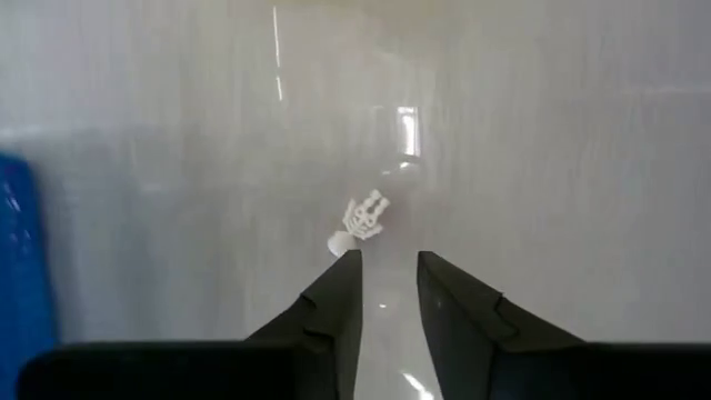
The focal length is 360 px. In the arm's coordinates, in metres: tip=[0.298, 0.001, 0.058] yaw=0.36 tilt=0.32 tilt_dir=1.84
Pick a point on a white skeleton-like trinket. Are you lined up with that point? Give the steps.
White skeleton-like trinket: pixel (361, 218)
Going straight down, the gripper lands at: (376, 239)
Offset right in the image ≈ -0.007 m
Offset up in the image ≈ 0.010 m
Image right, in the arm's axes = (cos(yaw), sin(yaw)) = (cos(0.36), sin(0.36)) = (0.936, 0.352)
Image up, in the arm's axes = (-sin(yaw), cos(yaw)) = (-0.352, 0.936)
Move = offset right × image right + offset up × image up = -0.007 × (0.936, 0.352) + 0.010 × (-0.352, 0.936) = (-0.010, 0.007) m
New position = tip + move = (0.298, 0.001) + (-0.010, 0.007) = (0.288, 0.008) m
Length of the move = √((-0.010)² + 0.007²) = 0.012 m
Lined up (within 0.02 m)? 0.012 < 0.02, so yes
